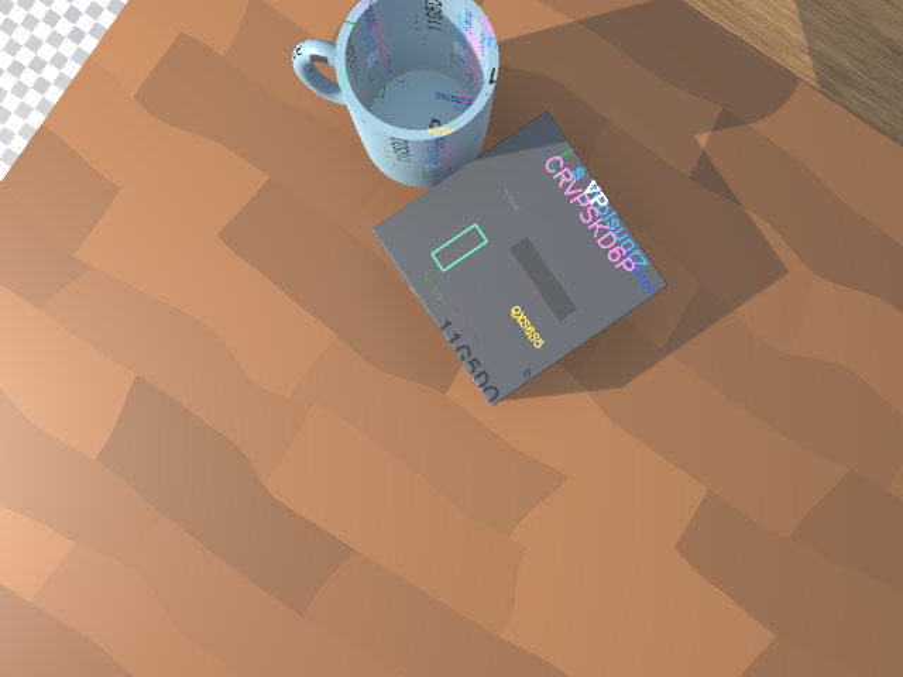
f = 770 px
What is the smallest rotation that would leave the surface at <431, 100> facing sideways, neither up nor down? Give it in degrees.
90
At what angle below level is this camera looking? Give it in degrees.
88
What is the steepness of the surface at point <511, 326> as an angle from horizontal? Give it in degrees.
0
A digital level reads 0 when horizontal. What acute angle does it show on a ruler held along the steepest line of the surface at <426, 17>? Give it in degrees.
90
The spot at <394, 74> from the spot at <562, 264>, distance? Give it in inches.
5.6
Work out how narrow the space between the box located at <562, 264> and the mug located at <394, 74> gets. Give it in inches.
0.2
